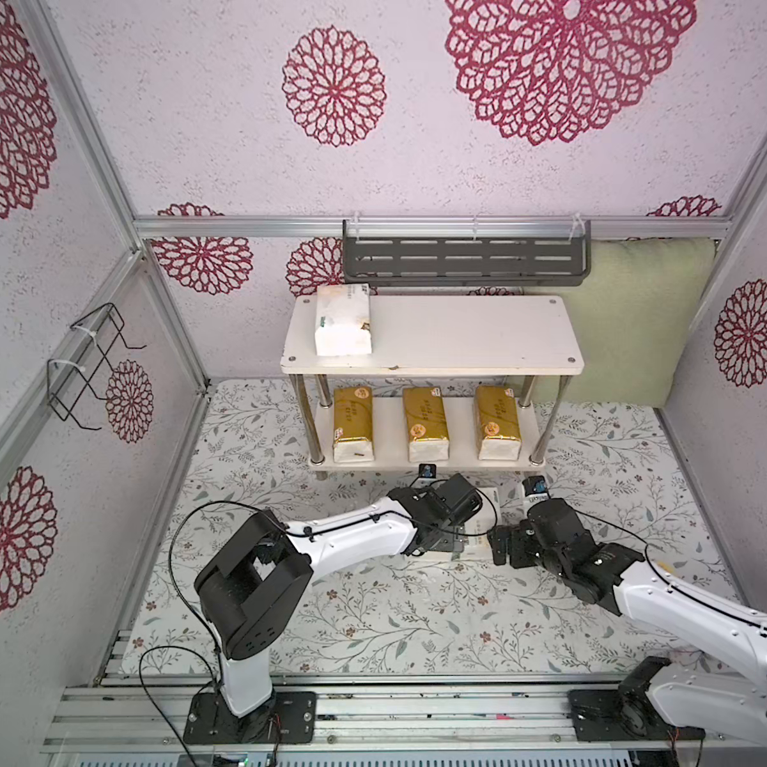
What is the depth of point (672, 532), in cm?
96.4
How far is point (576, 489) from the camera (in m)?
1.034
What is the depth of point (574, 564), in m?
0.655
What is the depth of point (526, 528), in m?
0.780
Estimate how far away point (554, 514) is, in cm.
65.3
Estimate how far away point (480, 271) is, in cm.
95.8
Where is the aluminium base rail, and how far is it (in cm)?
(434, 721), 76.5 cm
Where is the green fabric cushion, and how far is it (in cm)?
(631, 315), 99.1 cm
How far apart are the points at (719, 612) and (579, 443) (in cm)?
64.2
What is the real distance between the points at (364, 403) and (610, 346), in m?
0.548
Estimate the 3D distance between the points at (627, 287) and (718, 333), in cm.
25.6
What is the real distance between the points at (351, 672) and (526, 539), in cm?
37.0
